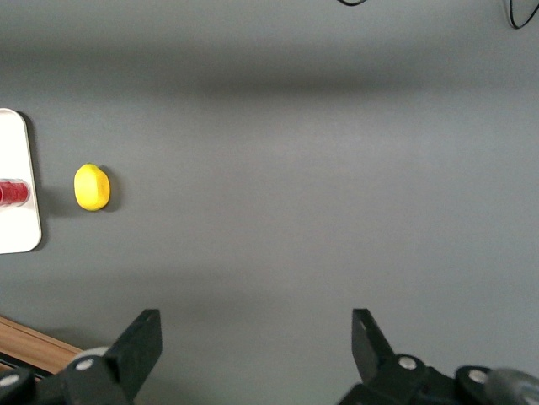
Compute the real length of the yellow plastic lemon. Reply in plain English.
About 7.6 centimetres, I think.
